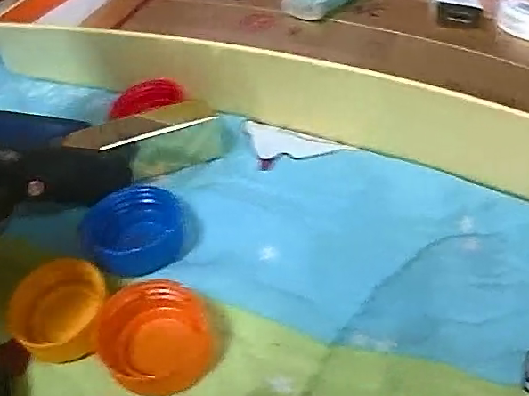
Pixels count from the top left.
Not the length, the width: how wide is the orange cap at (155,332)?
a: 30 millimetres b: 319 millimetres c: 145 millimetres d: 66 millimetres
a
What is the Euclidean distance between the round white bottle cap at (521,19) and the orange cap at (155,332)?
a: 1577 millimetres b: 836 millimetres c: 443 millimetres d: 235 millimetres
d
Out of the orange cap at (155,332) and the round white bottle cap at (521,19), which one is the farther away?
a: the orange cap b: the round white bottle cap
b
